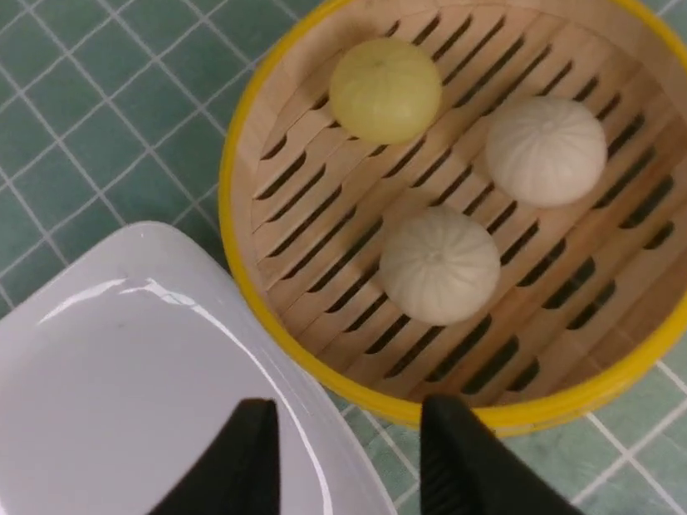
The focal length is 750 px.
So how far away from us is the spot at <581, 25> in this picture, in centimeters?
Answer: About 37.2 cm
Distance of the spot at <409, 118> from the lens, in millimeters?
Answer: About 359 mm
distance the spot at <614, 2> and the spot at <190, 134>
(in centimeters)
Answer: About 23.9 cm
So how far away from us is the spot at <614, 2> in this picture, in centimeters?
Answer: About 34.6 cm
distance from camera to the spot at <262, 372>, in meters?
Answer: About 0.377 m
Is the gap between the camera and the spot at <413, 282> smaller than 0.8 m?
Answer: Yes
